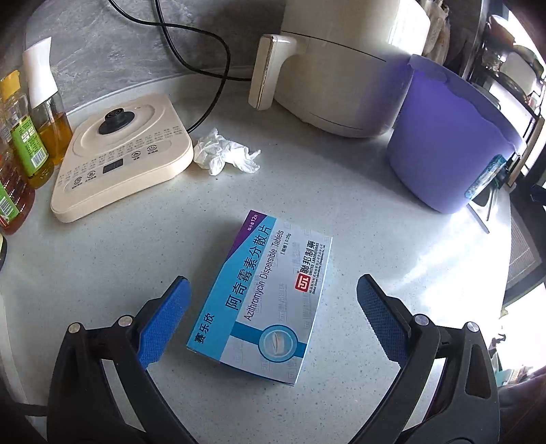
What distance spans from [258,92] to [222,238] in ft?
0.648

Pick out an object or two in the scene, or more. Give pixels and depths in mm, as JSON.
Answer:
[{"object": "speckled counter", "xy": [102, 266], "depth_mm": 126}, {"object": "cream hot plate", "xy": [119, 154], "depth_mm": 168}, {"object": "crumpled white tissue", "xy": [225, 154], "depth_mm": 190}, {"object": "purple bucket", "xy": [444, 143], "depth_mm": 160}, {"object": "cream air fryer", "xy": [341, 61], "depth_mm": 190}]

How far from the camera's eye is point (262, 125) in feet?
0.893

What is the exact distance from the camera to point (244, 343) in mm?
98

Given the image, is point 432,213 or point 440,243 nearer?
point 440,243

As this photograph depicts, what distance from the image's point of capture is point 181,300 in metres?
0.097

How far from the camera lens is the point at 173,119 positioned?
8.37 inches

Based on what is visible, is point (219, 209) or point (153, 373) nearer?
point (153, 373)

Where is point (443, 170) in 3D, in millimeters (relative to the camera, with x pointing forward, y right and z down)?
(177, 194, -55)

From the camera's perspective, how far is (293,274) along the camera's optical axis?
0.126 meters

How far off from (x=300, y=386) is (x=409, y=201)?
236 millimetres

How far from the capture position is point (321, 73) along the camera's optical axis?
215 millimetres

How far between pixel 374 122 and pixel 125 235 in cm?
33.6

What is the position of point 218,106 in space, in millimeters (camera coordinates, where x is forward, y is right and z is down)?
(296, -87, -181)

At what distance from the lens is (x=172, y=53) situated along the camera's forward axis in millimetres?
238

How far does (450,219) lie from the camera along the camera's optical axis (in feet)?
0.726

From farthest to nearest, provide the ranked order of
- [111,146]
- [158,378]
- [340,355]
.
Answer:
[111,146], [340,355], [158,378]

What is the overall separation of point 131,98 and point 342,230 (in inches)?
14.69
